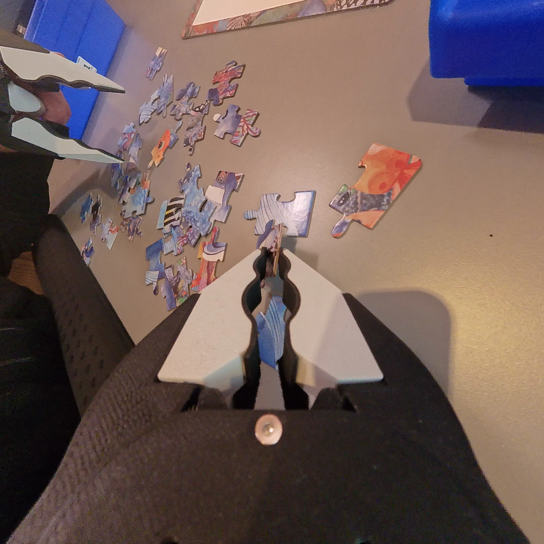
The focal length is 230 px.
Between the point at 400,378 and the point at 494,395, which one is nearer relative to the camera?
the point at 400,378

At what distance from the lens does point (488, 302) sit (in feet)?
0.343

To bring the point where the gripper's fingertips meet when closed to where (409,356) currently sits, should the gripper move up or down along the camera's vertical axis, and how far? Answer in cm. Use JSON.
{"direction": "down", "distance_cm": 4.1}

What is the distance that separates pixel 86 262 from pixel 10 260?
0.717ft

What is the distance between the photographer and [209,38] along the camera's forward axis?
0.282 meters

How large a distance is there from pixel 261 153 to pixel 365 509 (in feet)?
0.712

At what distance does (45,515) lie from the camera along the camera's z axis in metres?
0.041

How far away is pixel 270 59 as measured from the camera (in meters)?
0.214

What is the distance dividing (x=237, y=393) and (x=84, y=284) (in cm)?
28.7

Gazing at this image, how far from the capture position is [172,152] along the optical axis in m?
0.280

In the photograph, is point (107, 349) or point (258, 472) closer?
point (258, 472)

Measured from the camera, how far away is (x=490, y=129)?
0.115 meters

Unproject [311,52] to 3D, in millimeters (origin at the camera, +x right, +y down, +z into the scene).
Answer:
(33, -181, 188)

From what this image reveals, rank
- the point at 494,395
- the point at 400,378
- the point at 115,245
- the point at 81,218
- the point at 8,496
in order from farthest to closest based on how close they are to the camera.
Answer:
the point at 81,218, the point at 115,245, the point at 8,496, the point at 494,395, the point at 400,378

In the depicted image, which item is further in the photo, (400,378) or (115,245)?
(115,245)

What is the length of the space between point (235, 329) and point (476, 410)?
0.368ft

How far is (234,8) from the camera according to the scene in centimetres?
26.0

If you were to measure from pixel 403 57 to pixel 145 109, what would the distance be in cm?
35.5

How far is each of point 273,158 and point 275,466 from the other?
198 millimetres

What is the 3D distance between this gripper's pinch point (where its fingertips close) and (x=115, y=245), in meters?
0.274

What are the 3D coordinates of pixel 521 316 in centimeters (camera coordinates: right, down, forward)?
(10.7, 1.9, 9.8)

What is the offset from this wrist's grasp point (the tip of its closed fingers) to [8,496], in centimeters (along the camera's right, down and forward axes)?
(-23.5, 21.5, 5.0)

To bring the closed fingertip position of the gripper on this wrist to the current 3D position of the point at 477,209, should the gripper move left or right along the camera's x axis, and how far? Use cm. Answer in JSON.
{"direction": "right", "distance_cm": 10.1}

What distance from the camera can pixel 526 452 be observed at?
90mm

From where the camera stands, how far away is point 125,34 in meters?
0.461

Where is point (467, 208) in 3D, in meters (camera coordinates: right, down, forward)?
(0.098, -0.032, 0.115)

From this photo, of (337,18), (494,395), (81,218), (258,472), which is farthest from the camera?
(81,218)
